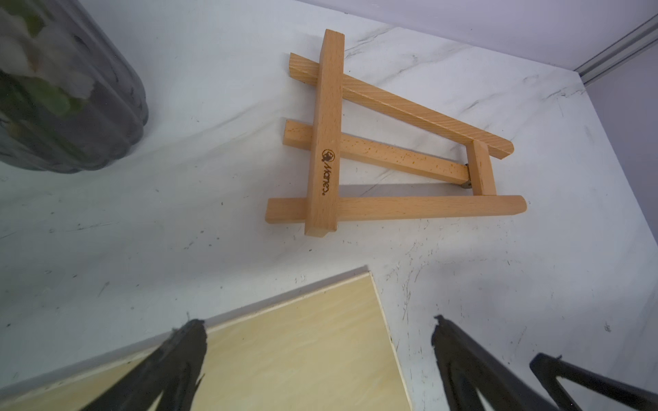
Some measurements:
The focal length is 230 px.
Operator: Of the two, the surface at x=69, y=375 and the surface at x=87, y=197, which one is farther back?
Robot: surface at x=87, y=197
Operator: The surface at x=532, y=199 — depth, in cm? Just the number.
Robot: 31.2
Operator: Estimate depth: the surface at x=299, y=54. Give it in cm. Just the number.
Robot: 27.3
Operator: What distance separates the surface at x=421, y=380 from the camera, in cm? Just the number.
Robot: 20.5
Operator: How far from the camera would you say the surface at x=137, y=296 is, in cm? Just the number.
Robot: 16.5
